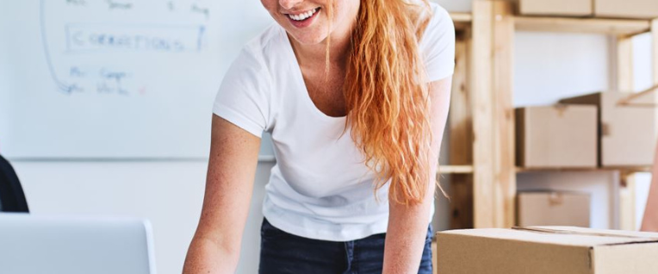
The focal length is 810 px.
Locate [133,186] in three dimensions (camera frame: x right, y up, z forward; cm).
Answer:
(-63, -16, 269)

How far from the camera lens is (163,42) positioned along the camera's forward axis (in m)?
2.67

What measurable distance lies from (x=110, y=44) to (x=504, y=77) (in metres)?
1.27

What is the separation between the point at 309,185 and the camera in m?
1.42

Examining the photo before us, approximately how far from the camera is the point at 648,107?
259 centimetres

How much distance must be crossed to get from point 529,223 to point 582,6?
710 millimetres

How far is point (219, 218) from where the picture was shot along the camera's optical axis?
1.22 meters

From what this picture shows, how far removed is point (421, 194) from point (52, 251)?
2.28ft

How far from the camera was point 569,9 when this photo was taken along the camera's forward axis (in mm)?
2524

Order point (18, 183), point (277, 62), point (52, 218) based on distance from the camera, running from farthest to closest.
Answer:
point (18, 183)
point (277, 62)
point (52, 218)

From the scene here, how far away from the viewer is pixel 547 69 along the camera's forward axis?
9.56 feet

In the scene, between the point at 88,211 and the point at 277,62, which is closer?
the point at 277,62

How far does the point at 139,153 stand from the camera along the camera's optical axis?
267cm

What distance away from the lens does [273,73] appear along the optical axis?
130 centimetres

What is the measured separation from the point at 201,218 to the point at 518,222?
156cm

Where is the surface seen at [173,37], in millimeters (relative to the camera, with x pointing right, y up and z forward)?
(-498, 320, 2672)

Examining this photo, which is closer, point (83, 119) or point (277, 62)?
point (277, 62)

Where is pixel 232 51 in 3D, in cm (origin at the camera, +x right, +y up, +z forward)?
(-31, 28, 269)

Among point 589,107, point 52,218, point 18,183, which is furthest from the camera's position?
point 589,107

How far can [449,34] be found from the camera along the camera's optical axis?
1.34 meters

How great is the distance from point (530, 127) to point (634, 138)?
14.2 inches

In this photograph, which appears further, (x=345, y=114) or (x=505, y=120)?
(x=505, y=120)

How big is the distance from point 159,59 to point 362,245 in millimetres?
1441
